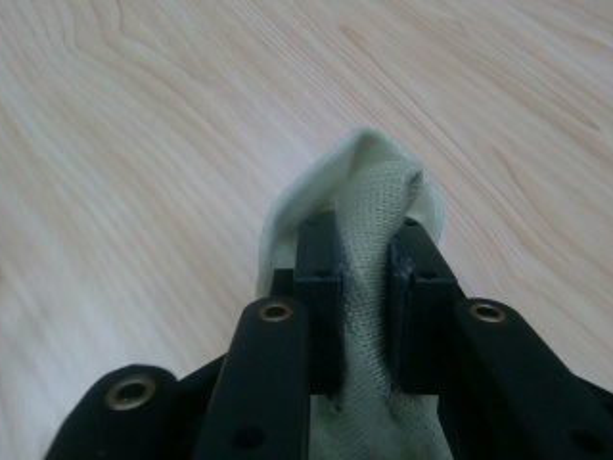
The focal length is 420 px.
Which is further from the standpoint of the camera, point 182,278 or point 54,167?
point 54,167

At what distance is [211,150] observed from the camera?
0.20 m

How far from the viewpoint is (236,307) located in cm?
16.7

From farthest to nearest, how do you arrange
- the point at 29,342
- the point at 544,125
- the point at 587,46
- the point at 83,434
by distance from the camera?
the point at 587,46, the point at 544,125, the point at 29,342, the point at 83,434

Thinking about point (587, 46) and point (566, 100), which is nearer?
point (566, 100)

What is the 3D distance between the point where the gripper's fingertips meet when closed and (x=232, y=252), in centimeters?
7.9

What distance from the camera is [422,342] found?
0.08 metres

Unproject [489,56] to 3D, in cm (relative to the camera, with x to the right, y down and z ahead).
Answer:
(10.9, -10.3, 24.3)

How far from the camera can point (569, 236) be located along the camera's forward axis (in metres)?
0.19

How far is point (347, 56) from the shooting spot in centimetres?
23.7

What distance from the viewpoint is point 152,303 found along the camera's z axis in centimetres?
16.7

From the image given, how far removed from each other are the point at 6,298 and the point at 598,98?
1.014 feet

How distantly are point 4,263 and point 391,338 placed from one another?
166 mm

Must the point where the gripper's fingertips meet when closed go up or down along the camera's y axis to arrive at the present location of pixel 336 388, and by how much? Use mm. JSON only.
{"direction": "down", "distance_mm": 25}

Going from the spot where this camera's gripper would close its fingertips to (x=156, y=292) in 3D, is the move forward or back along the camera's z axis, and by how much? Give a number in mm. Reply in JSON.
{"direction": "forward", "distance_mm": 57}

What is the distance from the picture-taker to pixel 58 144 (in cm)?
20.0

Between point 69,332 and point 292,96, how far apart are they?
5.92 inches

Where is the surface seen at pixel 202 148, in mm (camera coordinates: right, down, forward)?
(-50, -39, 202)

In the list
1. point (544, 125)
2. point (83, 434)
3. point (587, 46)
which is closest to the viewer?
point (83, 434)

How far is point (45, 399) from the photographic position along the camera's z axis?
0.15 metres

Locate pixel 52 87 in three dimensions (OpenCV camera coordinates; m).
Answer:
(-0.131, -0.074, 0.217)

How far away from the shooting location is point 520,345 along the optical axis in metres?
0.06

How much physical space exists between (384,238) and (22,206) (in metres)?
0.17

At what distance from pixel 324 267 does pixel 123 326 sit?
0.12 m

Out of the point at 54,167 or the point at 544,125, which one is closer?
the point at 54,167

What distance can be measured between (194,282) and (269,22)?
166 millimetres

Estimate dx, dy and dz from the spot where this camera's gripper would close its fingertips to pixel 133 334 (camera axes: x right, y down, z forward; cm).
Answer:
(-7.8, 3.4, 4.9)
